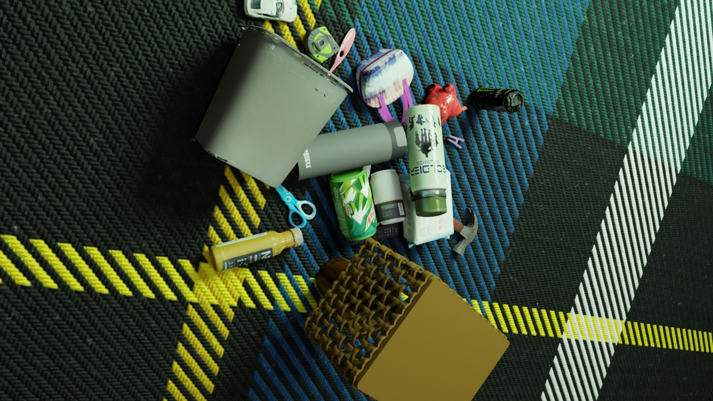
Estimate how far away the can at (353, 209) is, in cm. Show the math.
Edge pixels: (348, 170), (360, 240)
Actual span parallel to the image plane ≈ 15.4 cm
Span in pixels = sqrt((360 - 348)^2 + (240 - 170)^2) = 71 px
Focal length ≈ 510 px
Distance from the camera = focal length * actual span / span in pixels = 510 * 15.4 / 71 = 110.6 cm
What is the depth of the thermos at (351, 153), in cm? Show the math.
Edge pixels: (297, 163), (406, 140)
Actual span parallel to the image plane ≈ 23.1 cm
Span in pixels = sqrt((406 - 297)^2 + (163 - 140)^2) = 111 px
Distance from the camera = focal length * actual span / span in pixels = 510 * 23.1 / 111 = 106.1 cm
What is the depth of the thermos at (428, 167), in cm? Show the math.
Edge pixels: (422, 104), (431, 217)
Actual span parallel to the image plane ≈ 23.9 cm
Span in pixels = sqrt((431 - 422)^2 + (217 - 104)^2) = 113 px
Distance from the camera = focal length * actual span / span in pixels = 510 * 23.9 / 113 = 107.9 cm
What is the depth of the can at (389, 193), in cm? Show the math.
Edge pixels: (382, 170), (392, 224)
Actual span parallel to the image plane ≈ 12.1 cm
Span in pixels = sqrt((392 - 382)^2 + (224 - 170)^2) = 55 px
Distance from the camera = focal length * actual span / span in pixels = 510 * 12.1 / 55 = 112.2 cm
